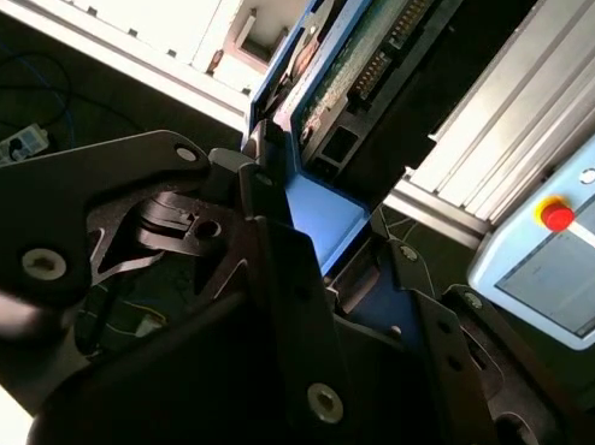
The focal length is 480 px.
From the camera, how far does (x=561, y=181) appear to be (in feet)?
1.672

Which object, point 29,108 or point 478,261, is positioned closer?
point 478,261

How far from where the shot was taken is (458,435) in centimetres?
7.8

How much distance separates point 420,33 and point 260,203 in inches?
2.26

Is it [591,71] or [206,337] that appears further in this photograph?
[591,71]

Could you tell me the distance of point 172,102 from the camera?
1.308 meters

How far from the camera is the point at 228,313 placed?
82mm

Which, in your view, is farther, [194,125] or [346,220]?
[194,125]

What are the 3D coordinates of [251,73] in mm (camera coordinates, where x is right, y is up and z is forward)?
(-46, 146, 460)

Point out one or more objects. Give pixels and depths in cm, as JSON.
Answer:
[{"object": "disk", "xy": [387, 17], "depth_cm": 12.2}]

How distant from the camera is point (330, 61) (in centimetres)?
15.5

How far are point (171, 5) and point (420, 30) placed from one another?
14.61 inches

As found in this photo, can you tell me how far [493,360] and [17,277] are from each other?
4.03 inches

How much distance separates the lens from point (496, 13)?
0.111 m

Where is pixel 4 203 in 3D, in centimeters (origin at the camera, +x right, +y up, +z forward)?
(-4.6, 0.3, 7.2)

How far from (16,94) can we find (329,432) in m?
1.471

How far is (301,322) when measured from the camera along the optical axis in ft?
0.260

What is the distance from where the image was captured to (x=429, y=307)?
10.6 cm
